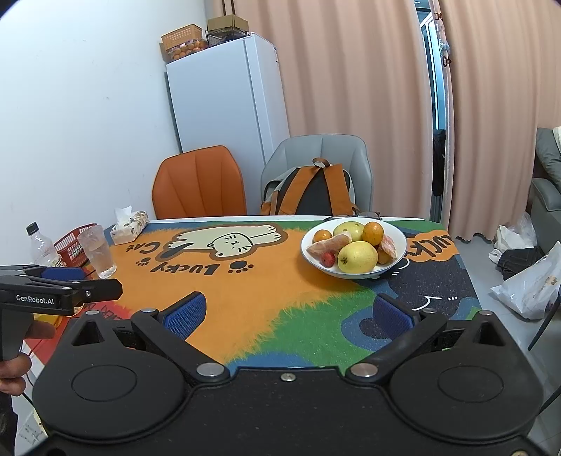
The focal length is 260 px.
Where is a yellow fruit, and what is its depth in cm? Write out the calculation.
Location: (357, 257)
Edge pixels: (357, 241), (357, 273)
Size in pixels = 273 − 241 = 32 px
True size ≈ 5.4 cm
Depth = focal length × true size / size in pixels = 260 × 5.4 / 32 = 43.9 cm
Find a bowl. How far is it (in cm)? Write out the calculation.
Location: (400, 241)
Edge pixels: (301, 248), (406, 248)
Size in pixels = 406 − 301 = 105 px
True size ≈ 19.9 cm
Depth = focal length × true size / size in pixels = 260 × 19.9 / 105 = 49.3 cm
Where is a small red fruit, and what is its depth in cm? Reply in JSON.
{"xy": [328, 259], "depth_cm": 47.2}
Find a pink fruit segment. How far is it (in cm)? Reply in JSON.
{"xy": [336, 242], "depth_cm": 46.1}
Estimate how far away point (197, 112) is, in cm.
122.7
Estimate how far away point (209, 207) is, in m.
1.303
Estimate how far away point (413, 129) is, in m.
1.417
